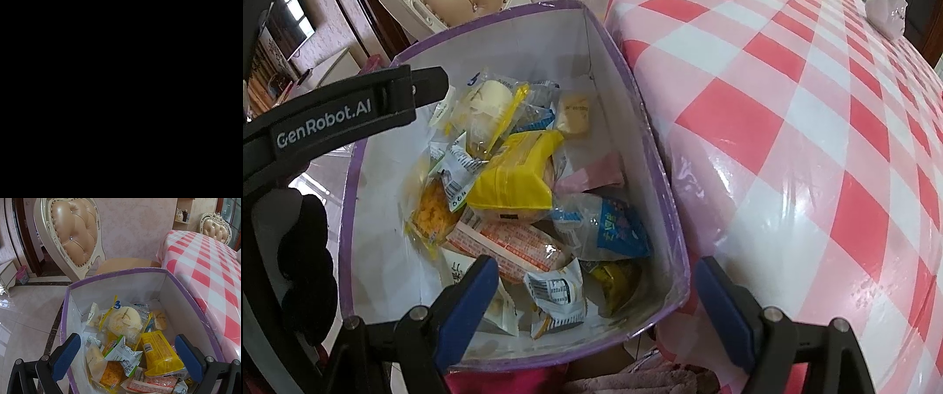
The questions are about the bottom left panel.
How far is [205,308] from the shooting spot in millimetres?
172

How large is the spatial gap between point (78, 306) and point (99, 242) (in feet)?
1.929

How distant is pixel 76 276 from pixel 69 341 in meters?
0.419

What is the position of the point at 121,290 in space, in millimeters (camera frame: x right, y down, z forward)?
(4, -14, 274)

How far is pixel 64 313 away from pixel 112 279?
0.403ft

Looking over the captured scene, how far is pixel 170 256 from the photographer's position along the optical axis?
12.12 inches

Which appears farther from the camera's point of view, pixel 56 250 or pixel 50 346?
pixel 50 346

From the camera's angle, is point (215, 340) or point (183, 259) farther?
point (183, 259)

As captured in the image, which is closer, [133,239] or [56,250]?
[56,250]

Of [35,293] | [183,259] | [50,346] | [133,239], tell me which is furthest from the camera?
[35,293]

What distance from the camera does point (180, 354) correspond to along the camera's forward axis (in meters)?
0.081

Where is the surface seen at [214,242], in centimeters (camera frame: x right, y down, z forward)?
(70.6, -42.4, 56.1)

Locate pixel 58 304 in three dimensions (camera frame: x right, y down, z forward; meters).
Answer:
(-0.680, 0.081, 1.097)

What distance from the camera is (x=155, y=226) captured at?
2.912 feet

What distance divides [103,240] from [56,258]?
0.848 meters

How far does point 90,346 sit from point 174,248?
0.392 m

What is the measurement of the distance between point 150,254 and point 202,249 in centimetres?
76.7

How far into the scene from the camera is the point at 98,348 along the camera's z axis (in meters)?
0.205

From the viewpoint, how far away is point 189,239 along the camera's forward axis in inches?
18.53

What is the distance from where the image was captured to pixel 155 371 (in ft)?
0.465

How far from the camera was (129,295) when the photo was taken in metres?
0.296

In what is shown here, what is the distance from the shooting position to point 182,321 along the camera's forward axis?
0.233 m

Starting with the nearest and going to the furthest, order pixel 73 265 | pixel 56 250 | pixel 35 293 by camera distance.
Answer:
pixel 56 250
pixel 73 265
pixel 35 293
